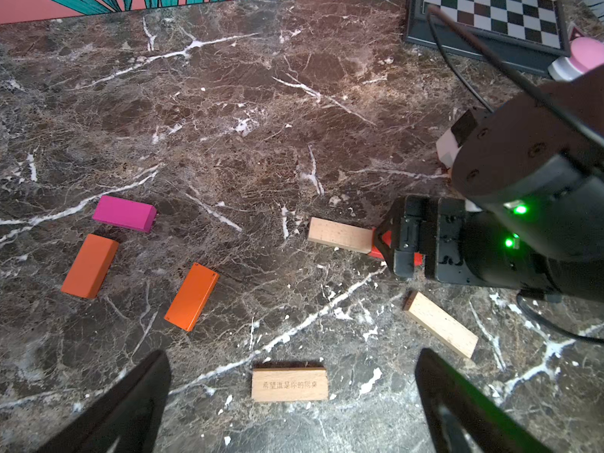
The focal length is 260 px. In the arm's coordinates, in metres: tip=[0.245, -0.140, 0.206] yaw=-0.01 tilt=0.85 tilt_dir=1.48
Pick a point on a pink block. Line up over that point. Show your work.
Pink block: pixel (119, 212)
Where the gripper would land: (274, 339)
Gap right in the picture ≈ -0.179 m
Gap up in the picture ≈ 0.126 m
Picture right, in the arm's axes = (cos(yaw), sin(yaw)) = (cos(-0.01), sin(-0.01)) = (1.000, -0.010)
Picture up, in the arm's axes = (-sin(yaw), cos(yaw)) = (0.010, 1.000)
Move = gap right * picture right + gap up * picture up = -0.179 * (1.000, -0.010) + 0.126 * (0.010, 1.000) = (-0.178, 0.128) m
Target = tip + move = (0.245, -0.140) + (-0.178, 0.128) = (0.067, -0.012) m
Distance to move = sqrt((-0.178)^2 + 0.128^2) = 0.219 m
Lined up before moving (within 0.02 m)? 0.219 >= 0.02, so no
